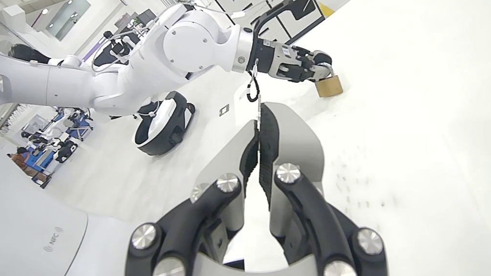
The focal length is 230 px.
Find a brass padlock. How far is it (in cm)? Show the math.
Position in the image: (328, 86)
Endpoints: (315, 83), (337, 76)
Size in the image = sqrt((337 - 315)^2 + (83 - 76)^2) = 23 px
Real size ≈ 4.1 cm
Distance = focal length * real size / size in the image = 230 * 4.1 / 23 = 41.0 cm
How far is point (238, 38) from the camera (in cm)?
36.9
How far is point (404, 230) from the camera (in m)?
0.24
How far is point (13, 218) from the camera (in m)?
0.30
